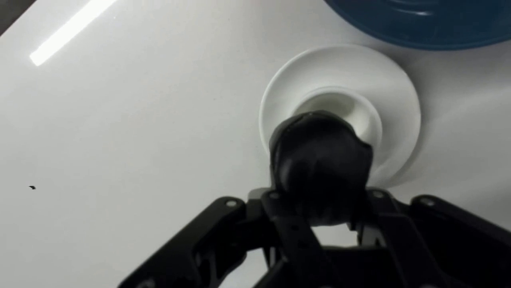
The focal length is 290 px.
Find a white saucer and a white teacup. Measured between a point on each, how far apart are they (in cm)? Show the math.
White saucer: pixel (350, 66), depth ≈ 21.4 cm
White teacup: pixel (336, 99), depth ≈ 22.5 cm
Gap across the image ≈ 2.4 cm
Depth gap = 22.5 - 21.4 = 1.1 cm
Straight-line distance = sqrt(gap across the image^2 + depth gap^2) = sqrt(2.4^2 + 1.1^2) = 2.6 cm
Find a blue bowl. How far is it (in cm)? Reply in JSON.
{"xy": [421, 24], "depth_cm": 19.6}
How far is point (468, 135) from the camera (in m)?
0.22
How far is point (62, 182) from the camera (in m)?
0.35
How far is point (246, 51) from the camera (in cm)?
24.3
